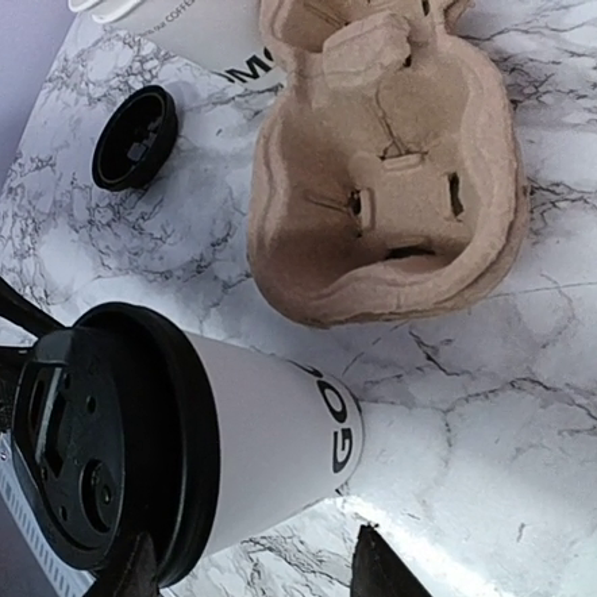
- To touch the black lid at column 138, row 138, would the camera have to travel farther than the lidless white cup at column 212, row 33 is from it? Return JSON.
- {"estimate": "yes"}
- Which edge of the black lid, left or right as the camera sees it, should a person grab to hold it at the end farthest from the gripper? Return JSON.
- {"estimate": "left"}
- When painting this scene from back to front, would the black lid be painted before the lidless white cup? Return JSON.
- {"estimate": "yes"}
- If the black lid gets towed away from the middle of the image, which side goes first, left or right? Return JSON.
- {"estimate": "left"}
